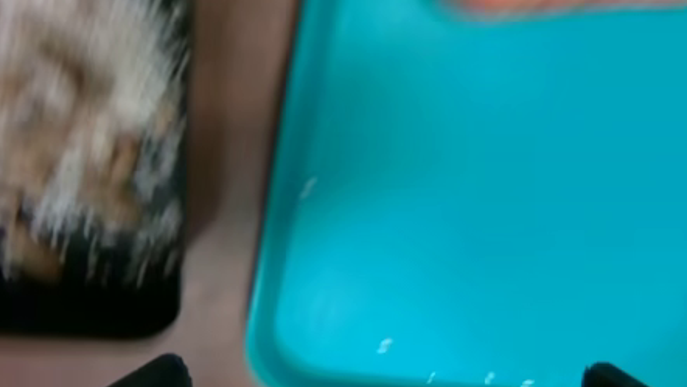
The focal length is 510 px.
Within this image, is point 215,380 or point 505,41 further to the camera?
point 215,380

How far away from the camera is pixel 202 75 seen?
223 mm

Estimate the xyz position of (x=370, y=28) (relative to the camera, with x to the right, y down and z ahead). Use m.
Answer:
(0.012, -0.071, 0.218)

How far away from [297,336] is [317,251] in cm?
5.3

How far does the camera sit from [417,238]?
10.12 inches

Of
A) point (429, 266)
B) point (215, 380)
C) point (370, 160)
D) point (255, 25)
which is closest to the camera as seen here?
point (255, 25)

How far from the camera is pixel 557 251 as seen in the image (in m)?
0.266

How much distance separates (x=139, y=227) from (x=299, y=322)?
93 mm

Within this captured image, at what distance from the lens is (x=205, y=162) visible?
23.8 centimetres

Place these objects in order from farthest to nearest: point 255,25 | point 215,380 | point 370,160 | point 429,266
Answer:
point 215,380 → point 429,266 → point 370,160 → point 255,25

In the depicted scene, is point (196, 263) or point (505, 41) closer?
point (505, 41)

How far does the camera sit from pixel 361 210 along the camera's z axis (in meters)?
0.249

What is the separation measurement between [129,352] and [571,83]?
26.2 centimetres

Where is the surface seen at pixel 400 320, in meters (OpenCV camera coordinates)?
(0.032, 0.070, 0.275)

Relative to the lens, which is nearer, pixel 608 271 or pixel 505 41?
pixel 505 41

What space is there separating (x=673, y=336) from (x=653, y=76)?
0.555 ft

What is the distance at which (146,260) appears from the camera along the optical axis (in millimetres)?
248

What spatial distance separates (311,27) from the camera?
207mm

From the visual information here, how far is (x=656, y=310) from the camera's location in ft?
0.942

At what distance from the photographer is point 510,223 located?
0.257 m

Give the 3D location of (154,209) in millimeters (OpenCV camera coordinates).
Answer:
(-86, 7, 241)

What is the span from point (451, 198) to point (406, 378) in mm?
115

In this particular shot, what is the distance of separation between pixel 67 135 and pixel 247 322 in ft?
0.406
